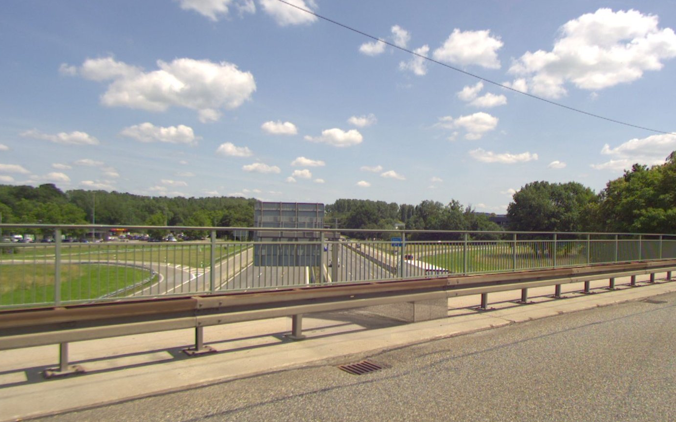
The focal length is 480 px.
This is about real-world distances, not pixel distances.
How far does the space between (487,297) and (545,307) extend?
124 centimetres

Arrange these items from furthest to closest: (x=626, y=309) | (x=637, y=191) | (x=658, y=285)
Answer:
(x=637, y=191) > (x=658, y=285) > (x=626, y=309)

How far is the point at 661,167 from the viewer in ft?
145

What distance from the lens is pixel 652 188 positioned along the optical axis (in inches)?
1484

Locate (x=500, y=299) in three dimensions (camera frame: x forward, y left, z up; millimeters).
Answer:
(9549, -3304, -1743)

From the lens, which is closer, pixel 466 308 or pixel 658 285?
pixel 466 308

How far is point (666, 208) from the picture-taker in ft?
118

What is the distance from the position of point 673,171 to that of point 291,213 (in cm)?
3039

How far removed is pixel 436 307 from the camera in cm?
802

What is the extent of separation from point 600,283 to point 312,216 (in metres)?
22.4

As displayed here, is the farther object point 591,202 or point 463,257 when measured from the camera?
point 591,202

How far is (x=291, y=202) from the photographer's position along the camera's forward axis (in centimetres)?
3383

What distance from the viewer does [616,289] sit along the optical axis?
1146 centimetres

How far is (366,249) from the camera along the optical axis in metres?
11.3

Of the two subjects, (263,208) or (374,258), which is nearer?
(374,258)

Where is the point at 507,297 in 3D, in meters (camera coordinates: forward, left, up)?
(9.86, -3.57, -1.76)

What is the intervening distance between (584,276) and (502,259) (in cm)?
424

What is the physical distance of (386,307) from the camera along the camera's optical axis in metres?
8.41

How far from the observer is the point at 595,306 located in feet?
30.5

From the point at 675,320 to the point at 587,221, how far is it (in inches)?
1742

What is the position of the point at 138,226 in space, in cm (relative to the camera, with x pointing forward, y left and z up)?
(843, 334, -26)

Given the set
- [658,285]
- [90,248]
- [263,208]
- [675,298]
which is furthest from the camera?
[263,208]

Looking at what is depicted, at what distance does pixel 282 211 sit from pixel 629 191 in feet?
98.1
